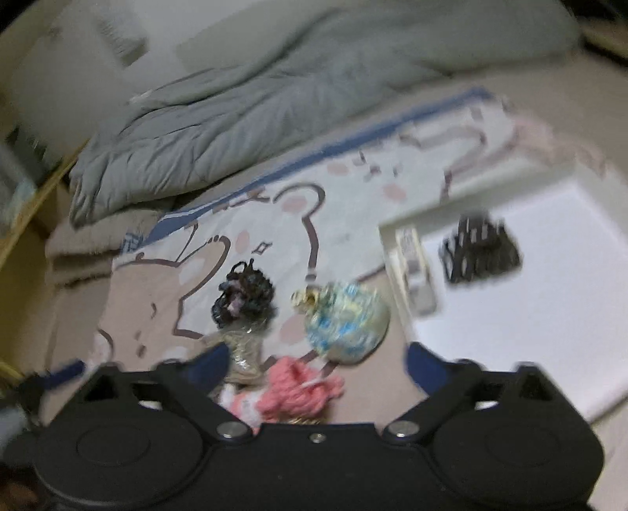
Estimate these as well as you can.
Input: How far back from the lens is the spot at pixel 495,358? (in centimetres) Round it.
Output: Approximately 23 centimetres.
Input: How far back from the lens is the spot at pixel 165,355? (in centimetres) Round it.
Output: Approximately 41 centimetres.
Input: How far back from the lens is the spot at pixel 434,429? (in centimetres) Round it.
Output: Approximately 6 centimetres.
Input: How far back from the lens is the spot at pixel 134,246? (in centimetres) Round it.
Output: Approximately 62 centimetres.
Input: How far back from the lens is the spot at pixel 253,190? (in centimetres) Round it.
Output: Approximately 55 centimetres.
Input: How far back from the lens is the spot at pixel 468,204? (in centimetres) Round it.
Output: Approximately 32 centimetres.
